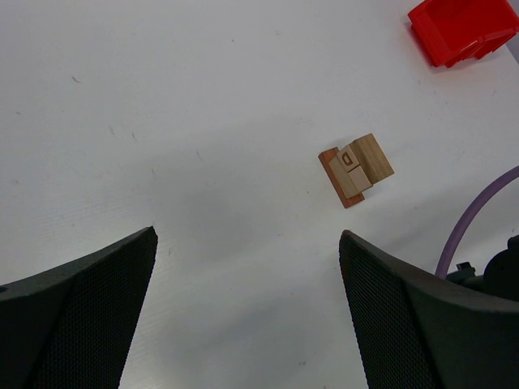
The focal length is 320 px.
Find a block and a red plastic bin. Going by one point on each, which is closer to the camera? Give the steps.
Block: at (375, 165), depth: about 39.2 cm
Red plastic bin: at (455, 30), depth: about 65.3 cm
Depths: 39.2 < 65.3
Closer: block
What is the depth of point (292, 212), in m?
0.443
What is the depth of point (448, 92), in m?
0.595
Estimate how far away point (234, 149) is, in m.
0.448
